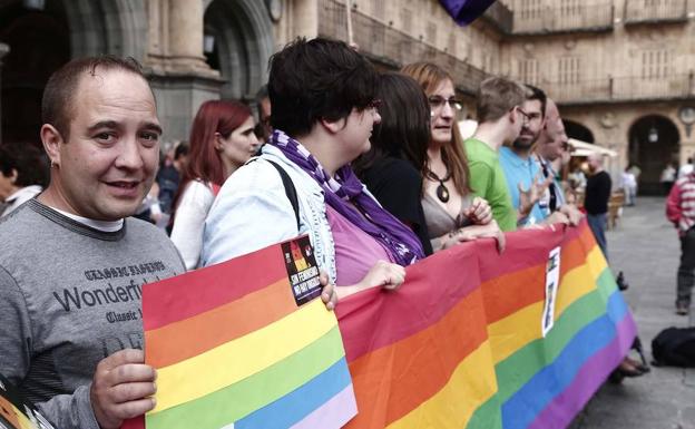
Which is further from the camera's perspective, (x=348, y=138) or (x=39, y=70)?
(x=39, y=70)

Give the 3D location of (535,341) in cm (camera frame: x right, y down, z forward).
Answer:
(95, 64, 419)

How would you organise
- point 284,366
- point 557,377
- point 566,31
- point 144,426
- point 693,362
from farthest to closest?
point 566,31 → point 693,362 → point 557,377 → point 284,366 → point 144,426

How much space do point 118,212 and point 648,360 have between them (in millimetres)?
5856

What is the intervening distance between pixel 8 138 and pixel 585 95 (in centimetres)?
3491

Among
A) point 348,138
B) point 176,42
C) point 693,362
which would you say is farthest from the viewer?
point 176,42

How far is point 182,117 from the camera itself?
500 inches

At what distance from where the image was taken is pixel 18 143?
5.32m

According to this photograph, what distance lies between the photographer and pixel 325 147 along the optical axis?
2.57m

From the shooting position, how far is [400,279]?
2.58m

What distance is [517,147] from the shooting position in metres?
5.25

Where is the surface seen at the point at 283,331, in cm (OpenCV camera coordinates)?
(-15, 28, 200)

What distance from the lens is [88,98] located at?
1815 millimetres

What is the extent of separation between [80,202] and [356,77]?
102 centimetres

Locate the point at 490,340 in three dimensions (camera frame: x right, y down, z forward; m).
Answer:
(0.64, 0.57, 3.72)

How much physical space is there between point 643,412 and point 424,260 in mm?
2989

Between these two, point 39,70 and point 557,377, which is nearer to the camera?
point 557,377

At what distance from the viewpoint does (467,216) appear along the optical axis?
149 inches

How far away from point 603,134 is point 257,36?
32321mm

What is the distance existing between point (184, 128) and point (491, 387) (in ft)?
32.9

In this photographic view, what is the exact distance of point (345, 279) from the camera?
2566 millimetres

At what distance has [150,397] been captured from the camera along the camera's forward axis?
5.38 ft

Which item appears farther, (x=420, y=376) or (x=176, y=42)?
(x=176, y=42)
